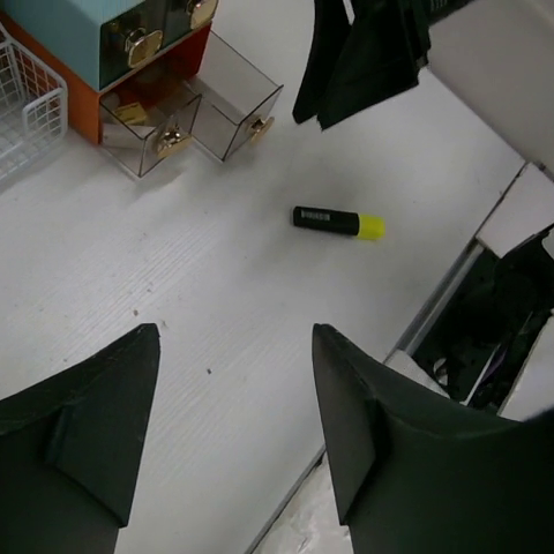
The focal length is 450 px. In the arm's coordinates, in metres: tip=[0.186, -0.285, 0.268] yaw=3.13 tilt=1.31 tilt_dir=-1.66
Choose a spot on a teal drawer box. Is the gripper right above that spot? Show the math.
Teal drawer box: at (98, 23)
Where the gripper would land: (157, 421)
Error right in the image ≈ -0.076 m
Error up in the image ≈ 0.257 m
Image right, in the arm's axes = (cos(yaw), sin(yaw)) = (cos(3.13), sin(3.13)) = (-1.000, 0.012)
Image up, in the arm's axes = (-sin(yaw), cos(yaw)) = (-0.012, -1.000)
Move = error right * image right + error up * image up = -0.076 * (-1.000, 0.012) + 0.257 * (-0.012, -1.000) = (0.073, -0.258) m
New position = tip + move = (0.186, -0.285) + (0.073, -0.258) = (0.259, -0.543) m
Distance to move = sqrt(0.073^2 + (-0.258)^2) = 0.268 m
Lined up (within 0.02 m)? 0.268 >= 0.02, so no
